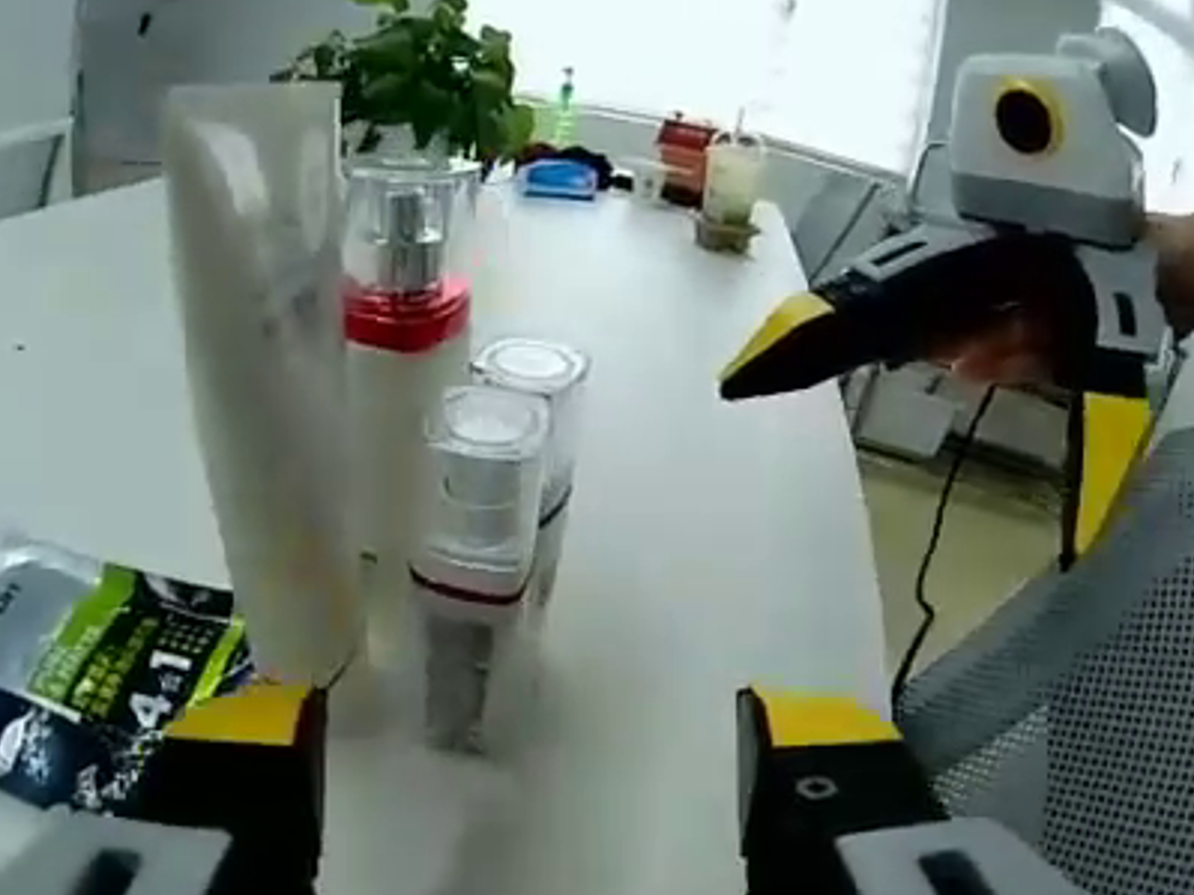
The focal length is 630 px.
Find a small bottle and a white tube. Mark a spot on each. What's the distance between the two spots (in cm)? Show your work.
Small bottle: at (471, 567), depth ≈ 14.0 cm
White tube: at (252, 154), depth ≈ 9.7 cm
Offset in the image plane ≈ 8.8 cm
Depth offset = 14.0 - 9.7 = 4.3 cm
Straight-line distance = √(offset in the image plane² + depth offset²) = √(8.8² + 4.3²) = 9.8 cm
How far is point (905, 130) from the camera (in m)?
1.82
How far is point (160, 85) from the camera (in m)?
2.50
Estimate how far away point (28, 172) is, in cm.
88.8
